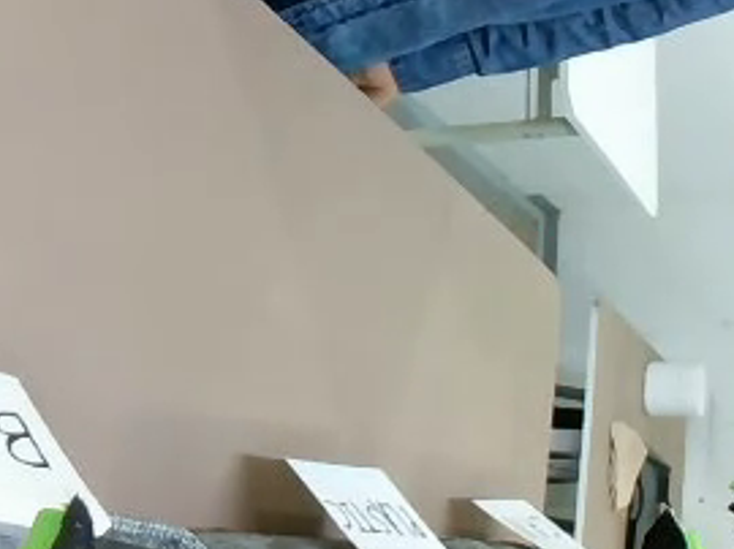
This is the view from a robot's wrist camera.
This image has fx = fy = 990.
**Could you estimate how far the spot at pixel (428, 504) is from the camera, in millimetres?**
Its depth is about 855 millimetres.

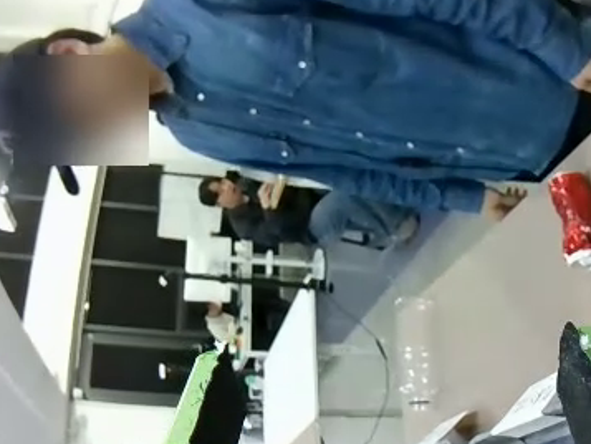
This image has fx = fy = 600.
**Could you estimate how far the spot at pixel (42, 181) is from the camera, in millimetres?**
Its depth is about 5400 millimetres.

